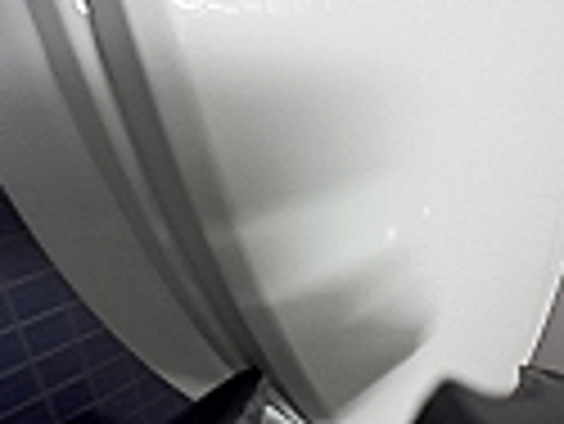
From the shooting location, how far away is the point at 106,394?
1.895 feet

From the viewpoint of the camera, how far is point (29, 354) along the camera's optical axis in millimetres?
506

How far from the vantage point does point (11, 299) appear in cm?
48.6

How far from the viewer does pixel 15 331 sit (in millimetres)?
493

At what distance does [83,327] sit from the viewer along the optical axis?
0.544 metres

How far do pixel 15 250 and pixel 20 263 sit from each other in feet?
0.057

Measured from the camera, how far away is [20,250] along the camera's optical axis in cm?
48.5

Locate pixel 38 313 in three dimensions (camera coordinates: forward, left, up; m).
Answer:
(0.507, 0.294, -0.123)

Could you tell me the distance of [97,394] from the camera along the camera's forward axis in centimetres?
57.0

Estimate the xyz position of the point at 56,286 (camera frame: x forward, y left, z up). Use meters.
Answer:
(0.516, 0.277, -0.092)

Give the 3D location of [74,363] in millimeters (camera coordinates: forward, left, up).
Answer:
(543, 270, -198)

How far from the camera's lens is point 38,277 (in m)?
0.502

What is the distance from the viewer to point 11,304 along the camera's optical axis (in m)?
0.487

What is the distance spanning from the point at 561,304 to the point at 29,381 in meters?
0.610
